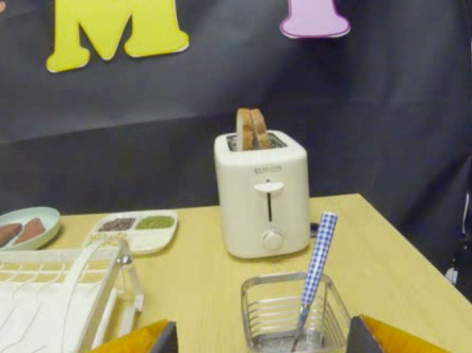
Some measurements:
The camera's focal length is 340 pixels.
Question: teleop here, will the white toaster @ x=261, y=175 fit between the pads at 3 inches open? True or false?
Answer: false

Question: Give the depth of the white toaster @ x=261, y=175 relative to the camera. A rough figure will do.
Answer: Its depth is about 42 centimetres.

